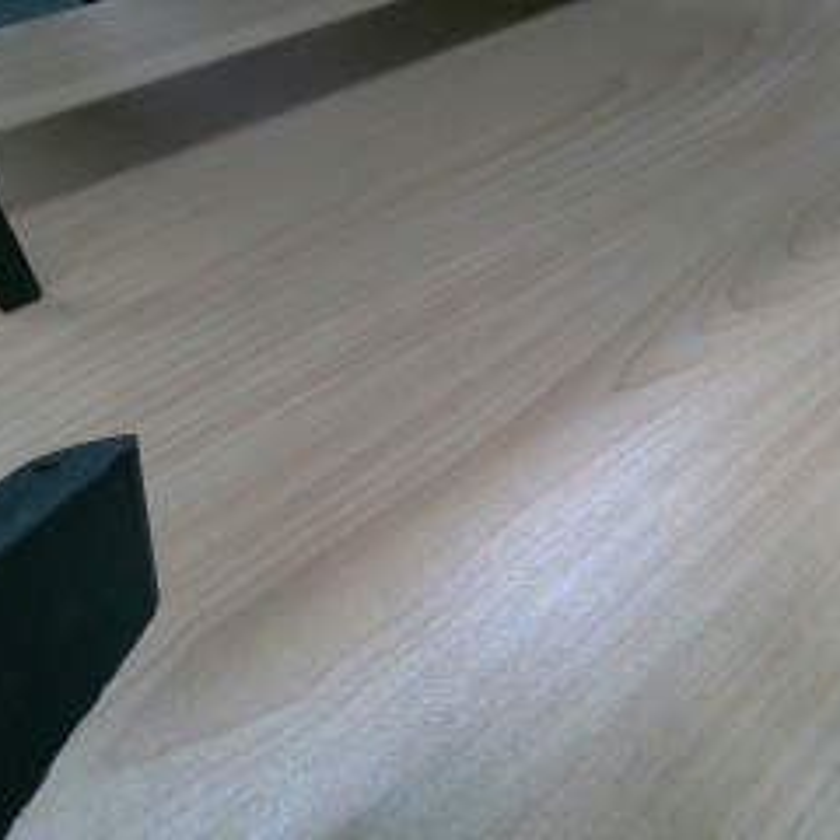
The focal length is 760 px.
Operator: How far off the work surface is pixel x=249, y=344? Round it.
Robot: roughly 0 cm
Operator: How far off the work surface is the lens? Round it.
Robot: roughly 10 cm
